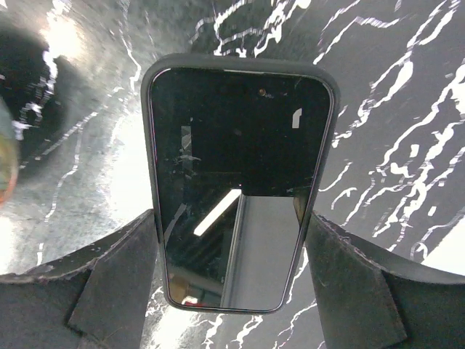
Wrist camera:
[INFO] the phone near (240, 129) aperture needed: 7.4 centimetres
